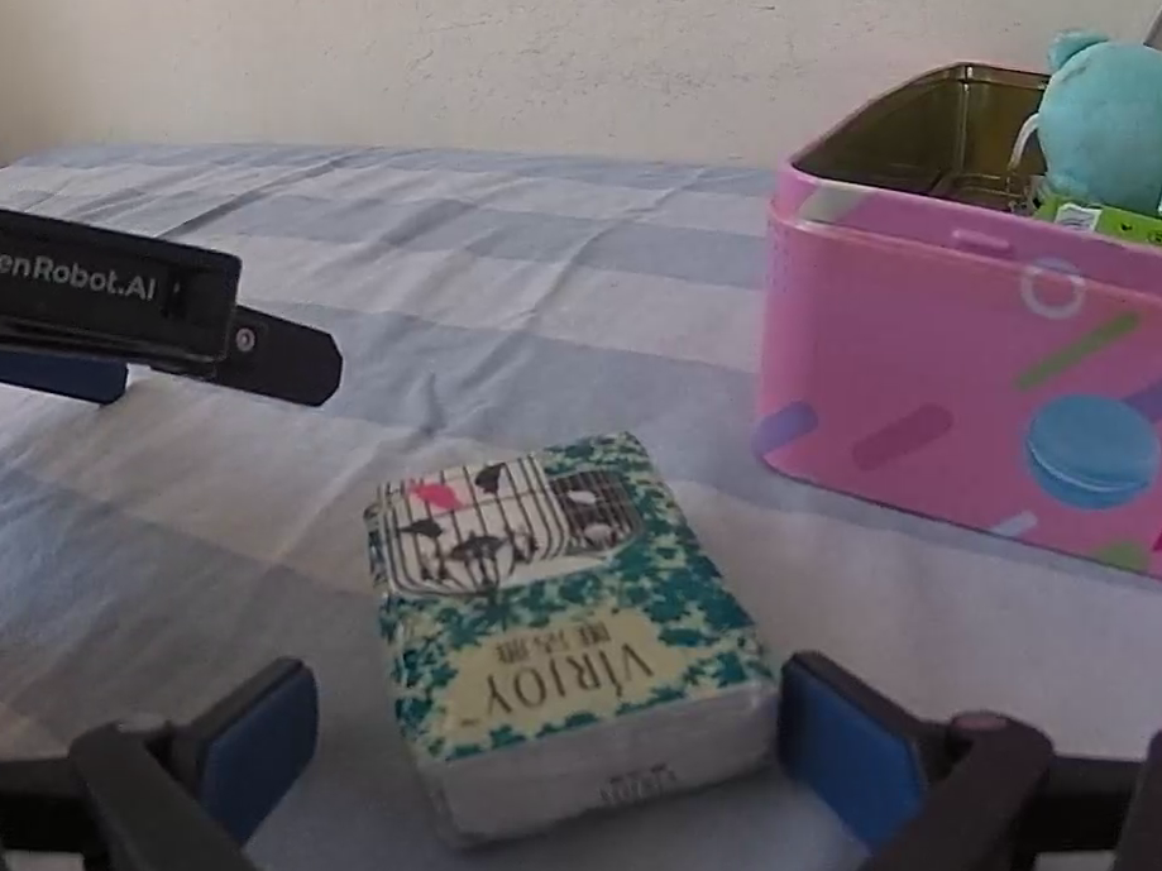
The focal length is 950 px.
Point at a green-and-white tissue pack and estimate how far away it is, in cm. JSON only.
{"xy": [562, 636], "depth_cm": 14.3}
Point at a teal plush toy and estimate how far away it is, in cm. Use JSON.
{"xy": [1143, 118], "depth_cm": 27.1}
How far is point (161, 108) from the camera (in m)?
0.615
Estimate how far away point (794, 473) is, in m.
0.212
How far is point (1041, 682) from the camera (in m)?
0.154
